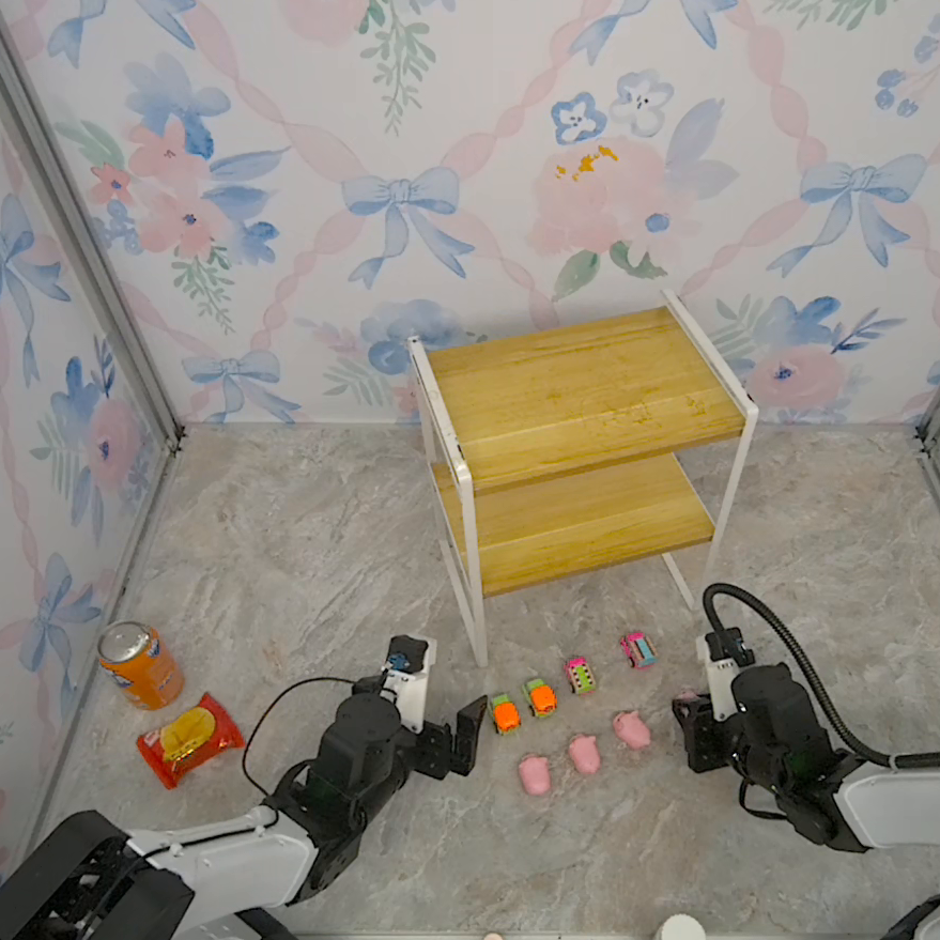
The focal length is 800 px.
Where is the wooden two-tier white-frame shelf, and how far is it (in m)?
(554, 453), 0.748 m
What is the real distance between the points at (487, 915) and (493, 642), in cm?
31.2
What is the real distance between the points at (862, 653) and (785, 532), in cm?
20.0
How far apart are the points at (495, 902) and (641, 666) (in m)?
0.310
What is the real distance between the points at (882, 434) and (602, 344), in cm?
60.8
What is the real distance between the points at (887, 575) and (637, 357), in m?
0.495
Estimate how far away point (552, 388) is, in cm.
80.1
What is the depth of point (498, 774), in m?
0.892
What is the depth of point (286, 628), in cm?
101.1
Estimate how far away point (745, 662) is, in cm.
81.1
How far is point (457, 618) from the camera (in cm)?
98.5
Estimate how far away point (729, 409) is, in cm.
78.7
